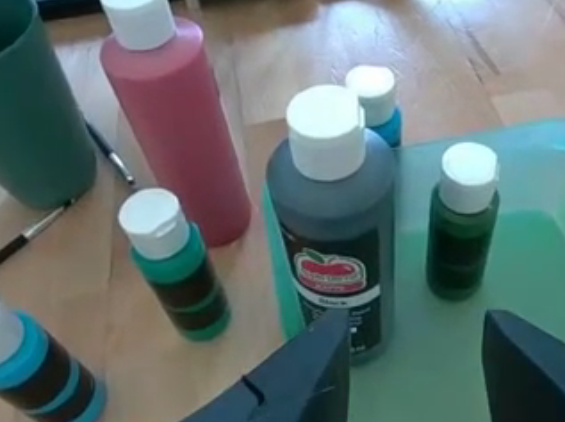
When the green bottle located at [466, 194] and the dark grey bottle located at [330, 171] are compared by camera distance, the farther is the green bottle.
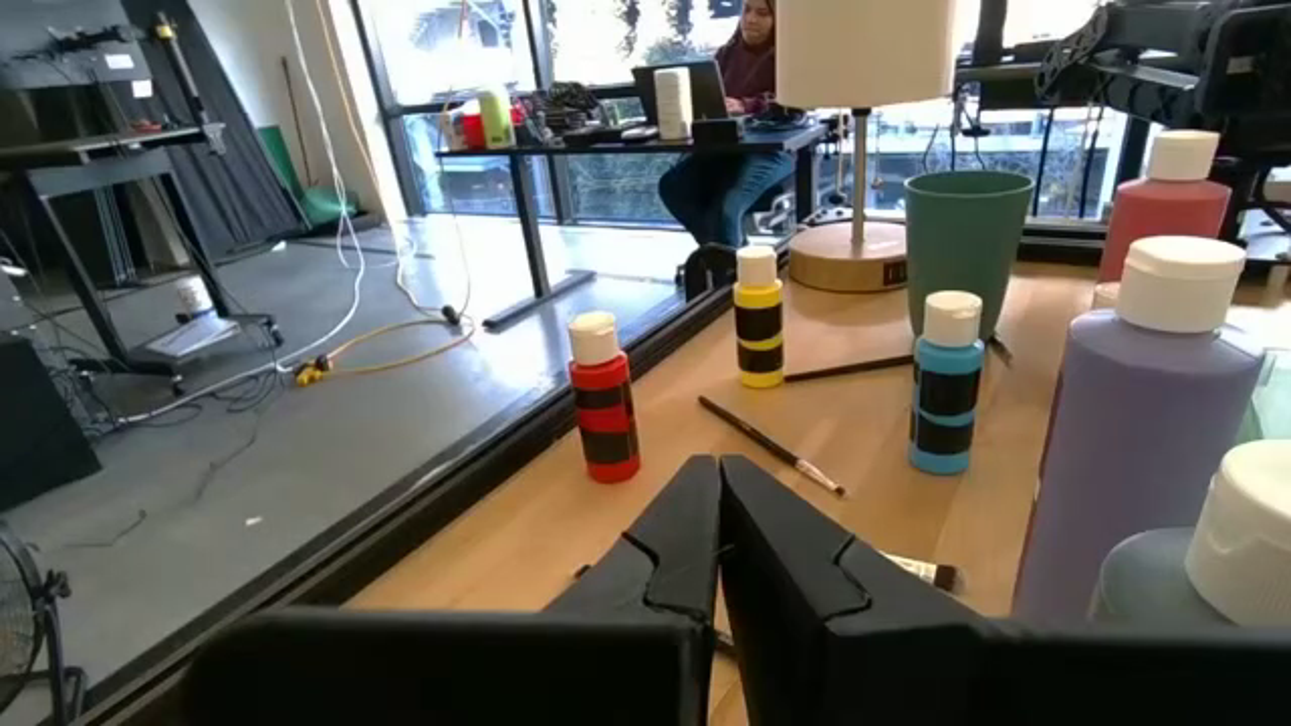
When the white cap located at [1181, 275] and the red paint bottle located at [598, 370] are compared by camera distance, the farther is the red paint bottle.
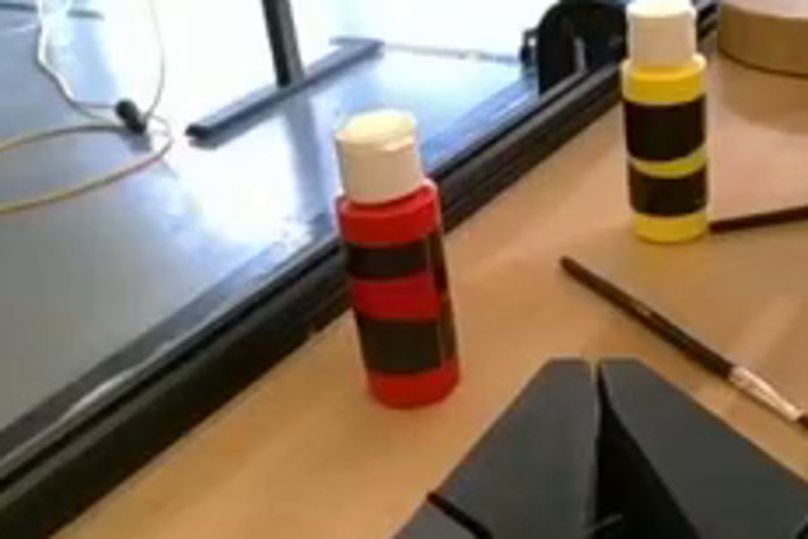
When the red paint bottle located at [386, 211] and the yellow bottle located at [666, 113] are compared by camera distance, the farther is the yellow bottle.
